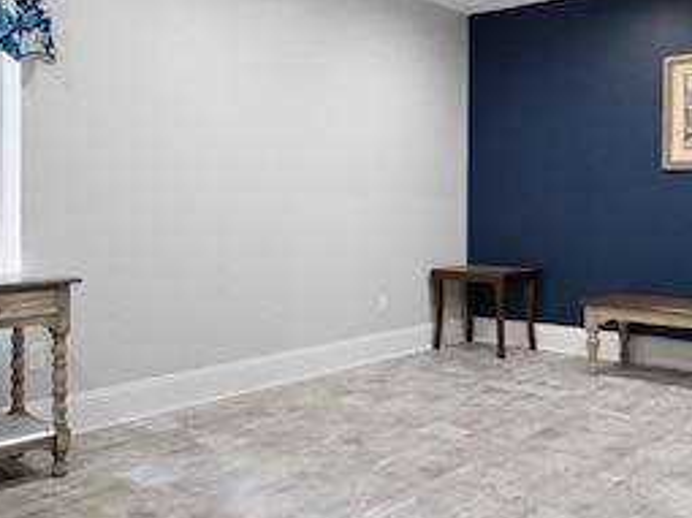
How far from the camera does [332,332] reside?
531 cm

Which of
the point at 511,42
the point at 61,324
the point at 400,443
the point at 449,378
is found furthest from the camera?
the point at 511,42

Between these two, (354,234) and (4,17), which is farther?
(354,234)

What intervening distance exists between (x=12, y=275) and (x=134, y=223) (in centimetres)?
85

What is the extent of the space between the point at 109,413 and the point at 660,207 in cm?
394

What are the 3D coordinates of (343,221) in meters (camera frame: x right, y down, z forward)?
(-0.05, -0.27, 5.37)

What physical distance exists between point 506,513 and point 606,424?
4.69 feet

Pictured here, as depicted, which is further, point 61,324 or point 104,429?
point 104,429

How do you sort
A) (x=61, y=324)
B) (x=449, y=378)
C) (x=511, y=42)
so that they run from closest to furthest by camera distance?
(x=61, y=324), (x=449, y=378), (x=511, y=42)

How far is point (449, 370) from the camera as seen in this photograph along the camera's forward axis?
17.7 ft

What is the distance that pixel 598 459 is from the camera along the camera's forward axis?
3.65 m

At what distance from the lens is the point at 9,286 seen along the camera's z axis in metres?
2.94

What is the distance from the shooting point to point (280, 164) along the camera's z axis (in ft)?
15.9

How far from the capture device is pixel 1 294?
2949mm

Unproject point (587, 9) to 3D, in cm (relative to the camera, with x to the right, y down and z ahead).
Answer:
(174, -185, 590)

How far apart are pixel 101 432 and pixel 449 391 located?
204 centimetres

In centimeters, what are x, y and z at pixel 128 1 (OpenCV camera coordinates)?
(-113, -133, 388)

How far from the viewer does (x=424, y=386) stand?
4.91m

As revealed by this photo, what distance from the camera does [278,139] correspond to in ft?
15.8

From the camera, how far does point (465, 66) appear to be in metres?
6.49

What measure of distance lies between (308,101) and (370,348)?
1.78m

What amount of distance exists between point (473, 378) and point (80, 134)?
2.88 m

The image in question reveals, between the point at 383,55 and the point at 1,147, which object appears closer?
the point at 1,147
